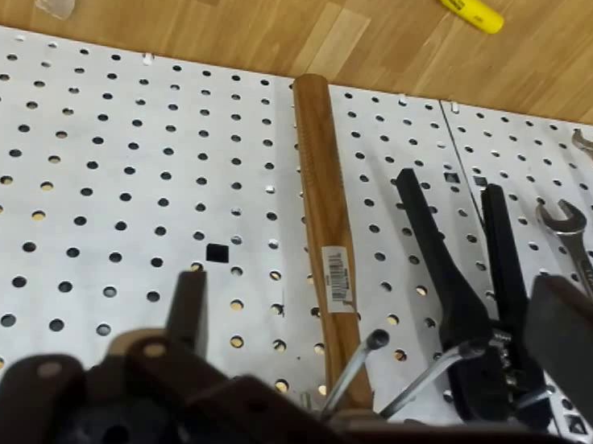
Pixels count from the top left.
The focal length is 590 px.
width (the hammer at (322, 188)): 3 cm
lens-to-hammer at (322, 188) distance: 39 cm
